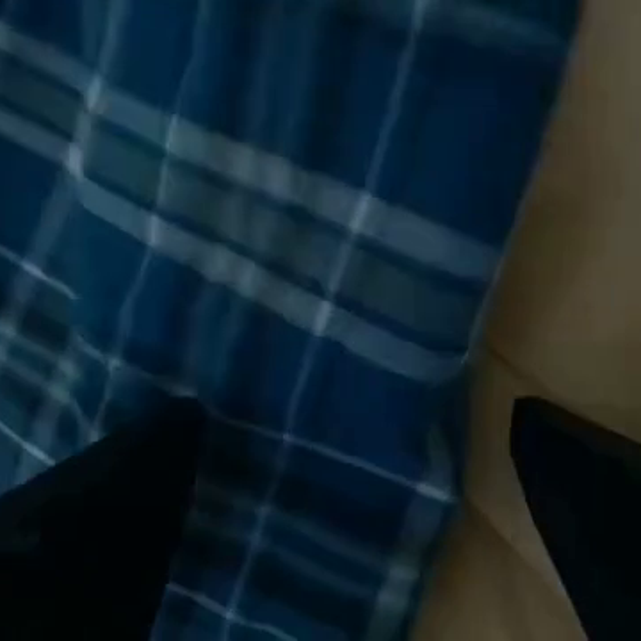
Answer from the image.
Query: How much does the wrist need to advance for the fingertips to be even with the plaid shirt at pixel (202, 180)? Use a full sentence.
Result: The axial distance from the jaws to the plaid shirt at pixel (202, 180) is 1.9 cm.
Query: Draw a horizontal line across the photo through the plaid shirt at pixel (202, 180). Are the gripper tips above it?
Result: No.
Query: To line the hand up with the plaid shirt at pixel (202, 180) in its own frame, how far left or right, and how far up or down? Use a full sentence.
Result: The in-plane displacement from the gripper axis to the plaid shirt at pixel (202, 180) amounts to 3.2 cm left and 4.3 cm up.
